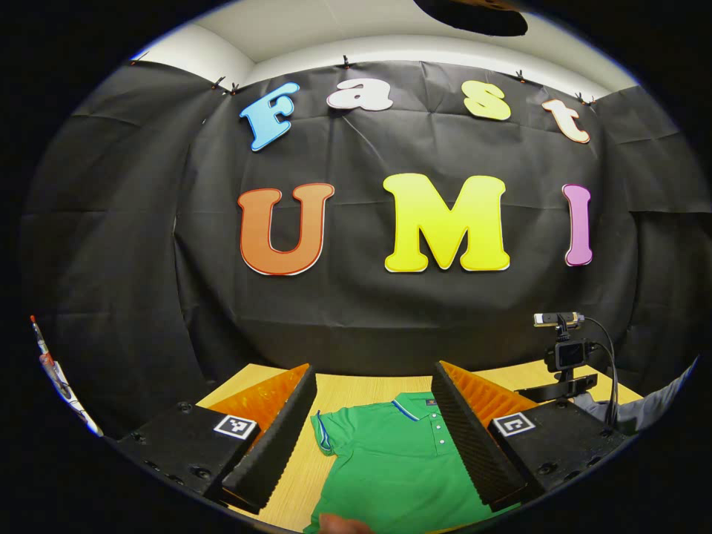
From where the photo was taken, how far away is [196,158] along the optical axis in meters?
0.62

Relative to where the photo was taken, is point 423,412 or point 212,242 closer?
point 423,412

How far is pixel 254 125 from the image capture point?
0.67 metres

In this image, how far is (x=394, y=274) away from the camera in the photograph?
1.950 ft

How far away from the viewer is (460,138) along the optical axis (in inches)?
22.02

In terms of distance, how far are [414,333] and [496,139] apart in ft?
2.27

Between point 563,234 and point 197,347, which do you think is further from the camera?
point 197,347

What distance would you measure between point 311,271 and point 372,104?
651mm

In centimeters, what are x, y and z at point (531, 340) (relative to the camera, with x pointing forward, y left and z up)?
(52.8, -51.4, -24.4)

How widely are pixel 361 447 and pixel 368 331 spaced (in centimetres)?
34.4

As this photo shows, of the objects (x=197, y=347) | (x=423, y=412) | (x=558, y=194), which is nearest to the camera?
(x=423, y=412)

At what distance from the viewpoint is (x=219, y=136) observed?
2.115 ft

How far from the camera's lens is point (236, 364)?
68.2 centimetres

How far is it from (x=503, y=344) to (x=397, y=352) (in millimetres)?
317

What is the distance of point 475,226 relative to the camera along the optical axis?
1.819 ft

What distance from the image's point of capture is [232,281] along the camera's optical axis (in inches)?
25.60

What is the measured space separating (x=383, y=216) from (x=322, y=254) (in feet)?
0.65

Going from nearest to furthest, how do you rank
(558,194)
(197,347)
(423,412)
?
(423,412)
(558,194)
(197,347)

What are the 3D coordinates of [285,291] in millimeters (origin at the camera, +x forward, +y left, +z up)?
(631, 196, -74)

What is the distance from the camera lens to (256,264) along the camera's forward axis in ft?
2.12

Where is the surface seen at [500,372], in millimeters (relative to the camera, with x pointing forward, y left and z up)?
(517, -402, -340)

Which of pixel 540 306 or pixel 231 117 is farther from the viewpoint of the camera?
pixel 231 117

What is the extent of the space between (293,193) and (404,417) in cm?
70.9
